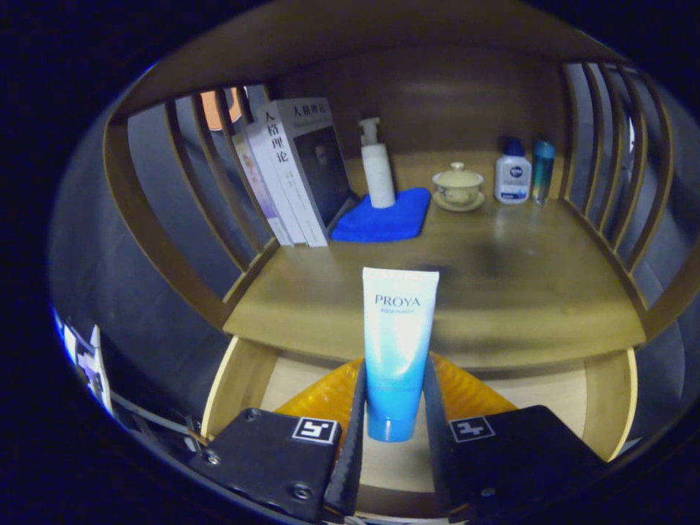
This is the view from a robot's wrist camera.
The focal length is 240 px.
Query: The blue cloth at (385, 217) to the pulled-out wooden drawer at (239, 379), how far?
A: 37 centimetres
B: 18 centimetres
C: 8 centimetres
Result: A
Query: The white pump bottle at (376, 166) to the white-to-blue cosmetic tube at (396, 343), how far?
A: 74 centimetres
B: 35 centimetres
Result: B
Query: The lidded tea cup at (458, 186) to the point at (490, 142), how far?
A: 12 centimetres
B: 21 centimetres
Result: A
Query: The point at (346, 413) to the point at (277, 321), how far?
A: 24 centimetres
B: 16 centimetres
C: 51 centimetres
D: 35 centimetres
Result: A
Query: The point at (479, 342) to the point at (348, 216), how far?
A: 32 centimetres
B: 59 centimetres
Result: A
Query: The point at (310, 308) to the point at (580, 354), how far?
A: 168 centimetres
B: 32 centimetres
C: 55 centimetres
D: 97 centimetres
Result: B
